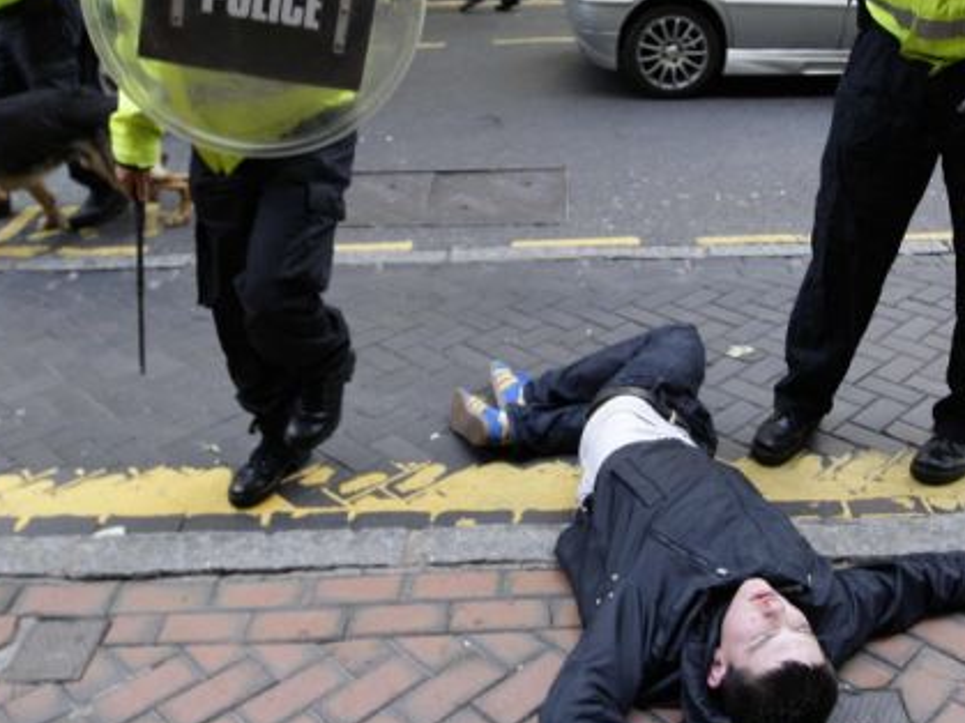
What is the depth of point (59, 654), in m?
2.771
